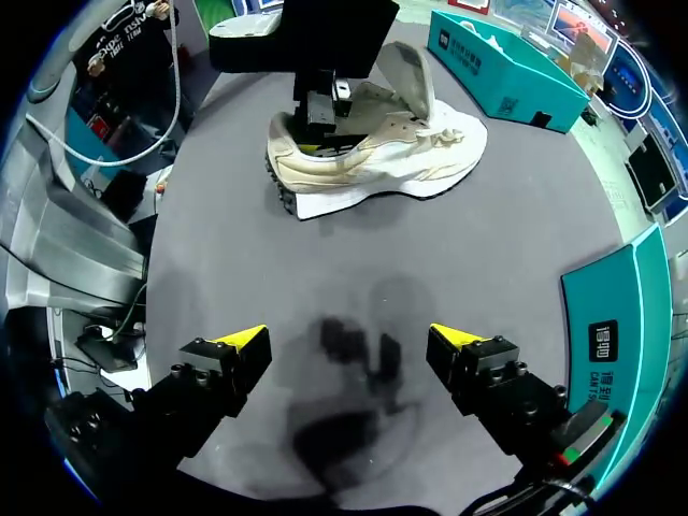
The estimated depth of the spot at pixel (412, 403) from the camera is 7.7 in.
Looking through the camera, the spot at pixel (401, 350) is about 8.5 in away.
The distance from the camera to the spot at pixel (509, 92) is 10.3 in.
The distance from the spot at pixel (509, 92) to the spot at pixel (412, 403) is 19.8 in.
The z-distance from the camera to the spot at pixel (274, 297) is 9.6 in.
